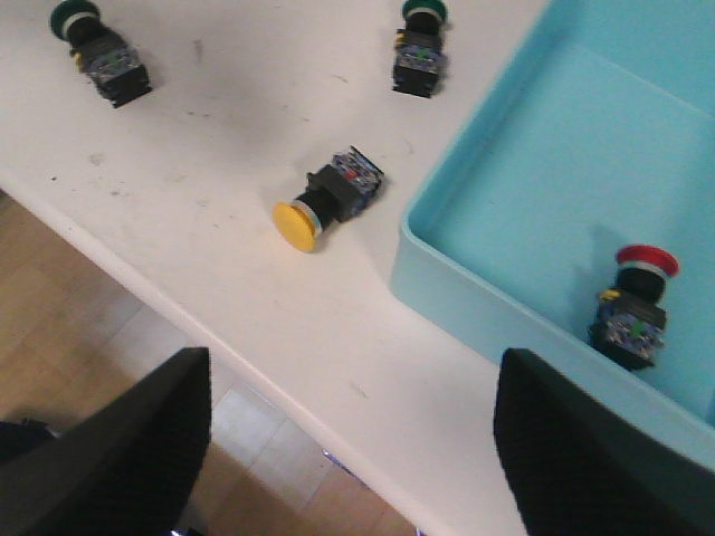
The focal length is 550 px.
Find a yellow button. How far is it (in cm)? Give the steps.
Location: (294, 223)
Endpoints: (275, 206), (314, 245)
Size in pixels = √((314 − 275)² + (245 − 206)²) = 55 px
True size ≈ 3.8 cm
Depth = focal length × true size ÷ size in pixels = 550 × 3.8 ÷ 55 = 38.0 cm
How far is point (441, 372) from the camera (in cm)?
37.0
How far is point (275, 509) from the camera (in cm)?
106.5
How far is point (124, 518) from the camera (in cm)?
7.6
